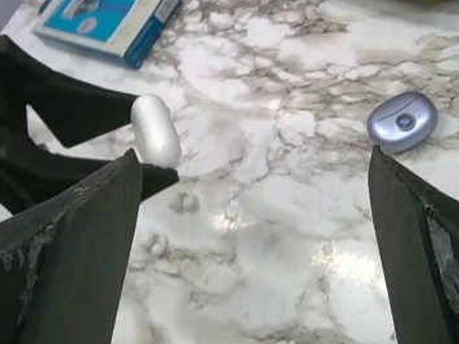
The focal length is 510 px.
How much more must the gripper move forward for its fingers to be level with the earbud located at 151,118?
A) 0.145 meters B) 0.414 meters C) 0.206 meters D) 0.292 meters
A)
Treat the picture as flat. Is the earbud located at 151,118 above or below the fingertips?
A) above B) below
A)
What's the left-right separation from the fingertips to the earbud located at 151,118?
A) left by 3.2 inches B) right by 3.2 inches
A)
